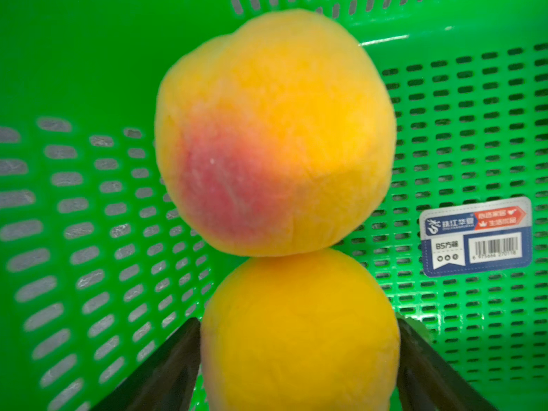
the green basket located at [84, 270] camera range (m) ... 0.07
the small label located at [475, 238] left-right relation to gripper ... right
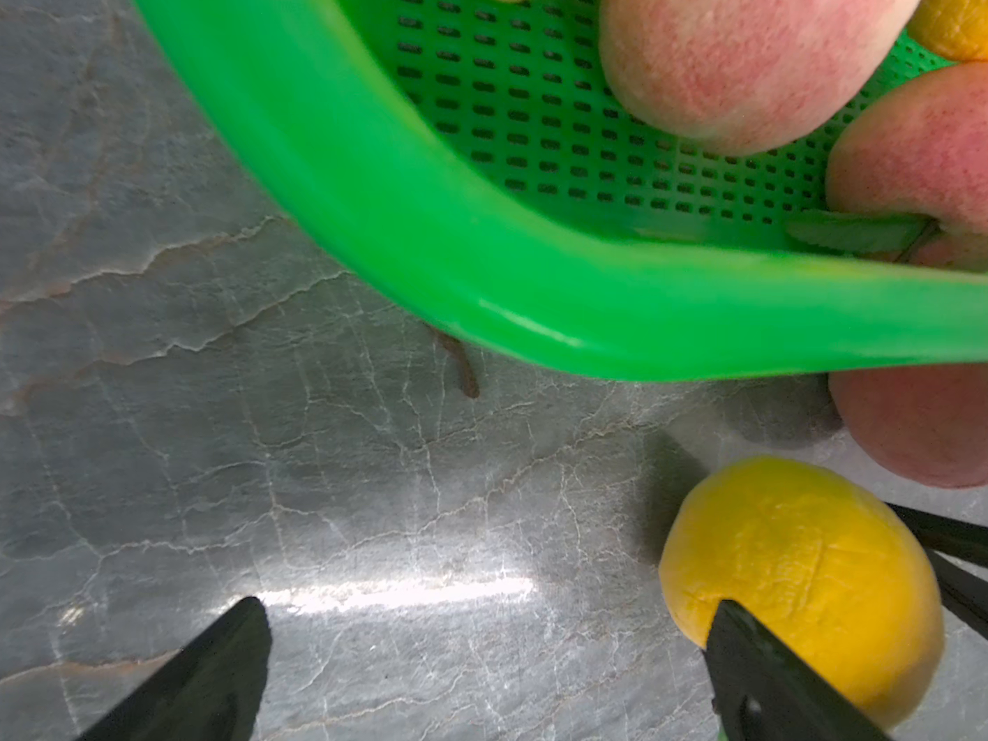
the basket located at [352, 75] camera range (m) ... 0.05
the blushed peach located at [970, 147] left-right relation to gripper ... right
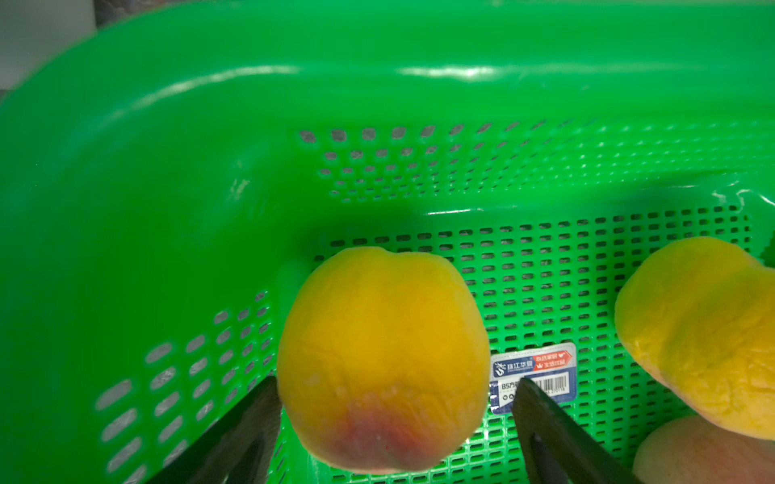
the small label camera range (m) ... 0.16
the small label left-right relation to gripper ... right
